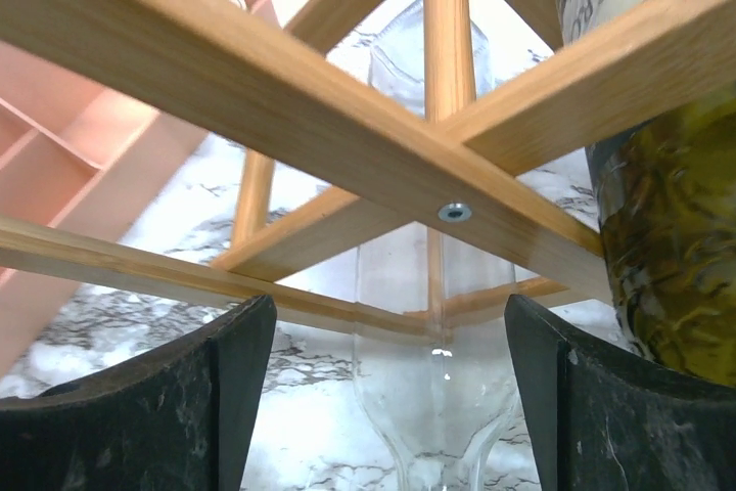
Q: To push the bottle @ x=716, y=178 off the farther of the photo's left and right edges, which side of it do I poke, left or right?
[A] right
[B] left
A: [A] right
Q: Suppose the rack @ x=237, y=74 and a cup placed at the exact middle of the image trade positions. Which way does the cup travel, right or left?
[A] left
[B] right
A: [A] left
